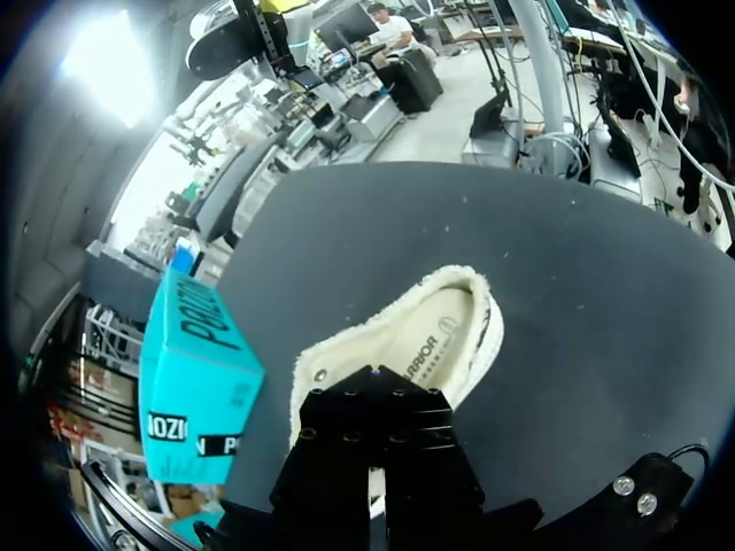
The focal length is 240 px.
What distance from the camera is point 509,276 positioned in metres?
0.192

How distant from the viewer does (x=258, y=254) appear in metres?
0.472

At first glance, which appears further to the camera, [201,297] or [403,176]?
[201,297]

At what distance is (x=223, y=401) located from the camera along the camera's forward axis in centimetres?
25.9

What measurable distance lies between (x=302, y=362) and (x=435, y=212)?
21.5 centimetres

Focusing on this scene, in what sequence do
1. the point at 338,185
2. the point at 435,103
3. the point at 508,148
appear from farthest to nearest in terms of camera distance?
the point at 435,103, the point at 508,148, the point at 338,185

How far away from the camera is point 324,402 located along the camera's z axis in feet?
0.264

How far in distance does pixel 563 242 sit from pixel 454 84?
2.557m

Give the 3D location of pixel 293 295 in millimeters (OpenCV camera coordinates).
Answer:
(-118, 19, 342)

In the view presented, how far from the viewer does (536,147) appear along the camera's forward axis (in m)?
0.684

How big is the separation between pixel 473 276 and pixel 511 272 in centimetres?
5.9

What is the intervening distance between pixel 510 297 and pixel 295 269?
0.996ft

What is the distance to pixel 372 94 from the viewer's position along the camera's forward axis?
5.347ft

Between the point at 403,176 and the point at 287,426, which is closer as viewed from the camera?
the point at 287,426

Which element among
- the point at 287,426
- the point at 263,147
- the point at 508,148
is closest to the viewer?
the point at 287,426

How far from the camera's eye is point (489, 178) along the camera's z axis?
24.3cm

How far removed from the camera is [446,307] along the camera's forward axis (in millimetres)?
177

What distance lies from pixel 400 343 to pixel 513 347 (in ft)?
0.307

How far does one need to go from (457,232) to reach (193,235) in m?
1.833

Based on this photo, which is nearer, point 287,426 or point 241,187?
point 287,426

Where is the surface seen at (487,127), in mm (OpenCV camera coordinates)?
(485, -661, 802)

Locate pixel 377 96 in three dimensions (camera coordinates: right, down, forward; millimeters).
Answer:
(28, -1590, 1639)

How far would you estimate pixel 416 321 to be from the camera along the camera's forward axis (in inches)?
6.97
